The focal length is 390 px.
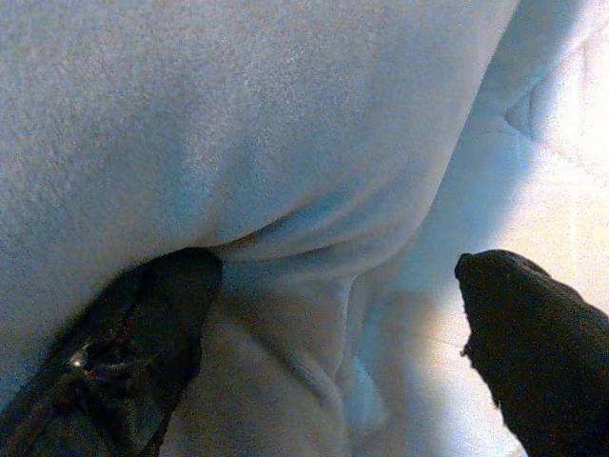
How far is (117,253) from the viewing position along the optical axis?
0.217 feet

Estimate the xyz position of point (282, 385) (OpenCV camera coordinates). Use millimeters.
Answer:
(-6, 43, 104)

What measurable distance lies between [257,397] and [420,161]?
0.252 ft

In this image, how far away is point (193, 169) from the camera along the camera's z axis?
0.214 feet

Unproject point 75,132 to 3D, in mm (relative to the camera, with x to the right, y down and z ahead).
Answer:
(-32, -13, 54)

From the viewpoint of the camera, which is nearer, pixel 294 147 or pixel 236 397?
pixel 294 147

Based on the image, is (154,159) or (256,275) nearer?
(154,159)

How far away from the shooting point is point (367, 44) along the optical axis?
0.233ft

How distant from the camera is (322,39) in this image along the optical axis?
67mm

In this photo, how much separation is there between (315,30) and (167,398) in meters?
0.069

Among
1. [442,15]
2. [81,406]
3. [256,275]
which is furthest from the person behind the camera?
[256,275]

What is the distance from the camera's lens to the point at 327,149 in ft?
0.252

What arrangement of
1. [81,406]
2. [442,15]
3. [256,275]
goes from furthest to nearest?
[256,275]
[442,15]
[81,406]

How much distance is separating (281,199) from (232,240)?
0.052 feet

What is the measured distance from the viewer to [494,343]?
83 millimetres

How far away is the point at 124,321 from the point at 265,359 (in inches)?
2.04

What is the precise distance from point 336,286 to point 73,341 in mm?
72

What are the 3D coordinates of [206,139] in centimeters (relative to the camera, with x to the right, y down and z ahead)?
(-1.6, -1.4, 6.4)

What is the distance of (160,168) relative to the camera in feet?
0.203

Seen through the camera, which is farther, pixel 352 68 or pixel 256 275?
pixel 256 275

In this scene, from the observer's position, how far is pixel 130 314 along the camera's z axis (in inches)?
2.51

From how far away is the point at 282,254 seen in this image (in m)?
0.103

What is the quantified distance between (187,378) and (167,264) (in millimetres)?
23
